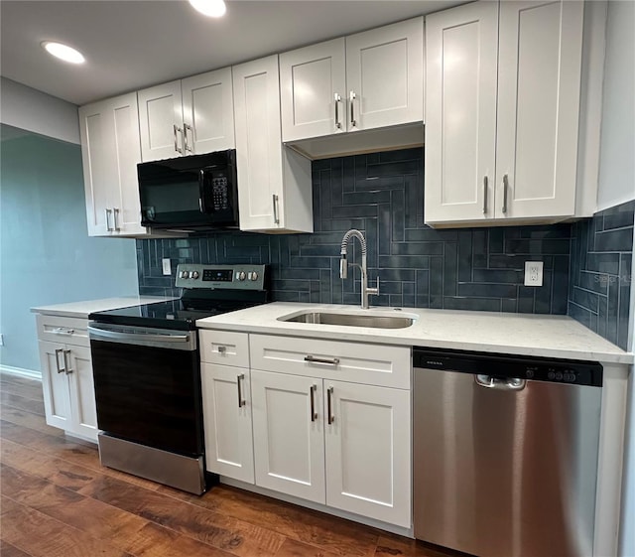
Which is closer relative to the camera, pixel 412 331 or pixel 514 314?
pixel 412 331

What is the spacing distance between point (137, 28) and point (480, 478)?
2425 mm

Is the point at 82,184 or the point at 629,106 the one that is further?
the point at 82,184

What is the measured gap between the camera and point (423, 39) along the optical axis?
4.90ft

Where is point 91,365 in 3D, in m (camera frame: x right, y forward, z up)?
(-1.38, 2.05, -0.53)

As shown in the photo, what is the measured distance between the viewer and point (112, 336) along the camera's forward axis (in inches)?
73.5

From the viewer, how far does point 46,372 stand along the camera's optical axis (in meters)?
2.28

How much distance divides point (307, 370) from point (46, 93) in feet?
8.24

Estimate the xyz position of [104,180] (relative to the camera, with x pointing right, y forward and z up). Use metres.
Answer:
(-1.51, 2.39, 0.70)

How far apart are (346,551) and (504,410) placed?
0.88 meters

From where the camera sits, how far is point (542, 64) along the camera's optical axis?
4.36 feet

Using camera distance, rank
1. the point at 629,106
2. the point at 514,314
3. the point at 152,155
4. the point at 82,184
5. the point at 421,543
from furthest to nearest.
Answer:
the point at 82,184
the point at 152,155
the point at 514,314
the point at 421,543
the point at 629,106

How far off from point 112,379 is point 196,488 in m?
0.77

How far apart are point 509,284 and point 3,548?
2.63m

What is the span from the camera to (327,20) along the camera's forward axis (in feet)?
5.03

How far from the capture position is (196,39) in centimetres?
167

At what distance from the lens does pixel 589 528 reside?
1127mm

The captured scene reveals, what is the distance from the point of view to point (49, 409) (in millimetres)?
2326

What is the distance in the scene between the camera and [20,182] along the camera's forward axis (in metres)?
3.37

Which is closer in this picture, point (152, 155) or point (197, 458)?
point (197, 458)

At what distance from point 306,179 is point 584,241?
1.44m

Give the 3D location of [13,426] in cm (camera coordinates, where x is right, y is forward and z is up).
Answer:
(-235, 261, -114)

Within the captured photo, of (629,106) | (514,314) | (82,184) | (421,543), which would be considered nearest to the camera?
(629,106)
